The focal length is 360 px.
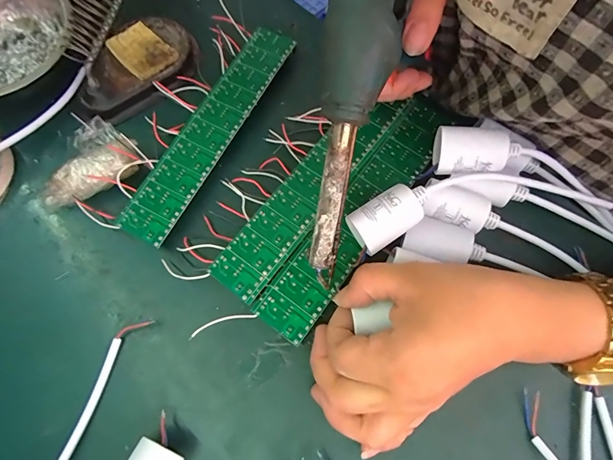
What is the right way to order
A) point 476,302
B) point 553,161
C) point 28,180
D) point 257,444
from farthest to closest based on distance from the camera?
point 28,180, point 553,161, point 257,444, point 476,302

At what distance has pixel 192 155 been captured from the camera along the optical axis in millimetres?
274

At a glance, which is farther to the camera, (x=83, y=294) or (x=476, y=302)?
(x=83, y=294)

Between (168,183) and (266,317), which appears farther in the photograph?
(168,183)

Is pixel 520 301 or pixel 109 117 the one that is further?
pixel 109 117

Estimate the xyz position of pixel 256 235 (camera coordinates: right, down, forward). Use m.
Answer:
(-0.034, 0.003, 0.248)

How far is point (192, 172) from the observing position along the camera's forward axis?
0.269 meters

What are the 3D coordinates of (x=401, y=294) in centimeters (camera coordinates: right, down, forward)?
(5.2, 3.5, 19.9)

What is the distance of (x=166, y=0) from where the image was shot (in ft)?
1.150

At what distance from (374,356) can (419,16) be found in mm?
186

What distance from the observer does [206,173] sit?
270 mm

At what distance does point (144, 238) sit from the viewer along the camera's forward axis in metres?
0.253

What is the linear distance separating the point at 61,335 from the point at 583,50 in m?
0.337

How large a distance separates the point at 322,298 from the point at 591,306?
5.65 inches

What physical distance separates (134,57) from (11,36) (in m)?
0.130

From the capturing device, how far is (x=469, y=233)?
241mm

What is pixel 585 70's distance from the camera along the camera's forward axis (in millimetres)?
165

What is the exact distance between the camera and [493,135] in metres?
0.232

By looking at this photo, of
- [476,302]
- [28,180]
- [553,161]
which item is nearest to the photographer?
[476,302]

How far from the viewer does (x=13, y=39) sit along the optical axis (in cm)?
32.5

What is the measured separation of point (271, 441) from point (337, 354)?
0.076m

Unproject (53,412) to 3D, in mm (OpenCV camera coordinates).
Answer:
(-160, 115, 230)

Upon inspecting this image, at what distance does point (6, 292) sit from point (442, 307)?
29.0 cm
